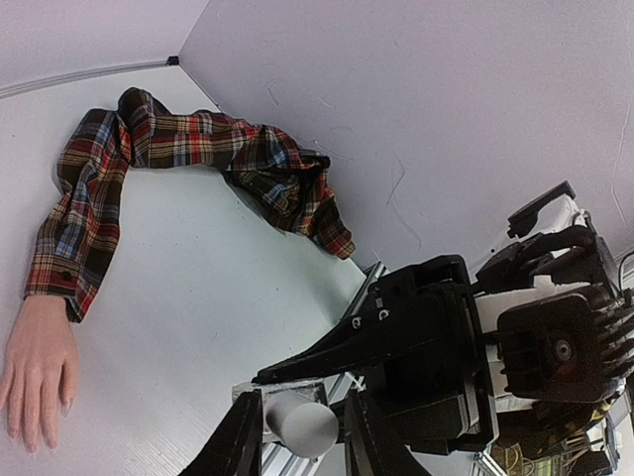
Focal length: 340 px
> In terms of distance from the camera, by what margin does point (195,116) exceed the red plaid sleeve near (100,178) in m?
About 0.092 m.
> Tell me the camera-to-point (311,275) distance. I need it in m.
About 0.653 m.
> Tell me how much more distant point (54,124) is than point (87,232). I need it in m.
About 0.066 m.
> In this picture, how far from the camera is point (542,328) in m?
About 0.091 m.
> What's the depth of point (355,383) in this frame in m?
About 0.524 m.
